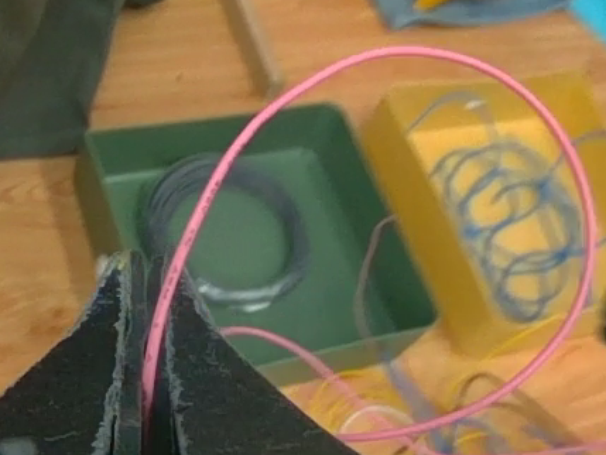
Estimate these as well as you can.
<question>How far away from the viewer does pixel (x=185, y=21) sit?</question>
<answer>75.4 centimetres</answer>
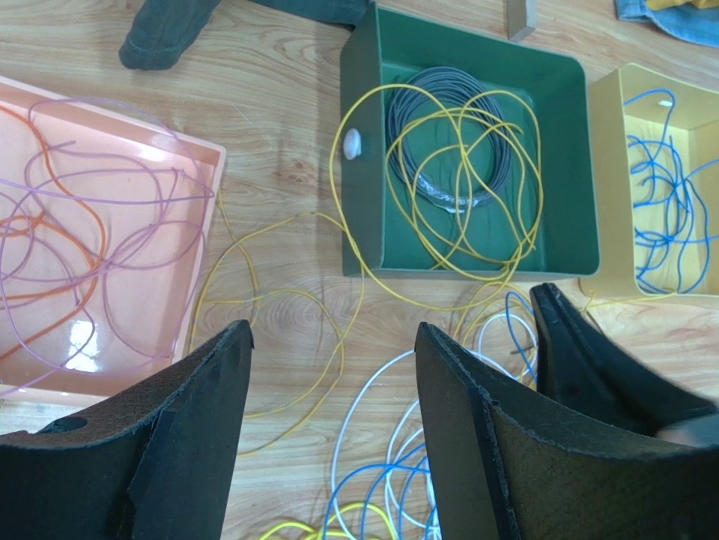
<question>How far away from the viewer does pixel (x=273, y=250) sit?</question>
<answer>34.7 centimetres</answer>
